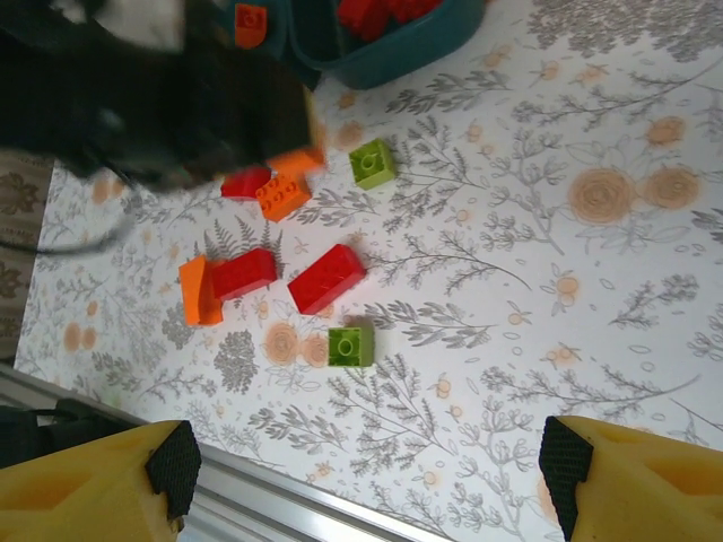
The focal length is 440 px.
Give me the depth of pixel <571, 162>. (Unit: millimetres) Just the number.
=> 314
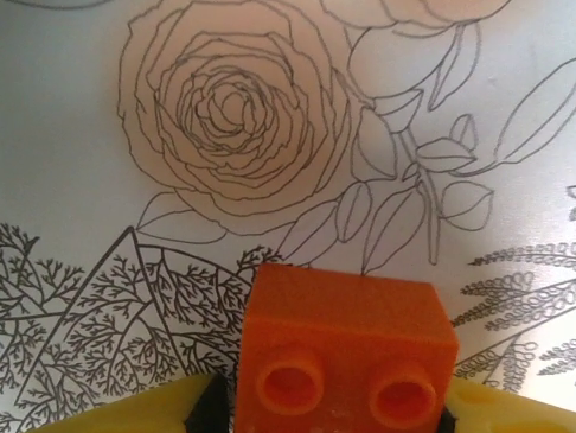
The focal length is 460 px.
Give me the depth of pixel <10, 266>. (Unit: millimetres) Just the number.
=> 88
